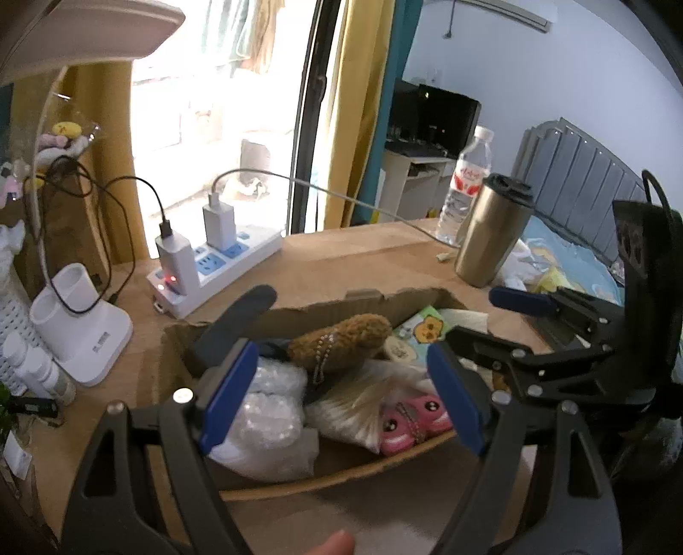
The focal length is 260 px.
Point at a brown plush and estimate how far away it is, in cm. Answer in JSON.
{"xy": [342, 340], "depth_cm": 17.3}
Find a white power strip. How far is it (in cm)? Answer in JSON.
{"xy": [218, 269], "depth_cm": 28.1}
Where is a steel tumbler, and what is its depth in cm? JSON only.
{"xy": [491, 231], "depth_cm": 31.1}
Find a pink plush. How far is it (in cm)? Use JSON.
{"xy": [412, 421], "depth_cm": 16.3}
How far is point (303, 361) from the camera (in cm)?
17.6
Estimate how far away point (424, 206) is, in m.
1.551
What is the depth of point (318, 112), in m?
0.968
